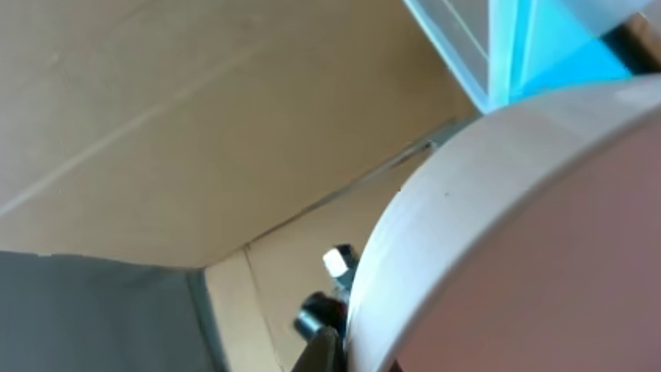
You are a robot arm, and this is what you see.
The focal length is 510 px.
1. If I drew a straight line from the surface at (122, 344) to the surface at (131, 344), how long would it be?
2.1 inches
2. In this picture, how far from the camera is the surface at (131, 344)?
103.3 inches
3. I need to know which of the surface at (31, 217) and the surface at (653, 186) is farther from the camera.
The surface at (31, 217)
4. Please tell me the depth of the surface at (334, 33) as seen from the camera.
25.5 inches
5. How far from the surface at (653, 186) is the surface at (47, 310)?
101.6 inches
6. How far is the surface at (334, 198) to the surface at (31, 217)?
22.8 inches
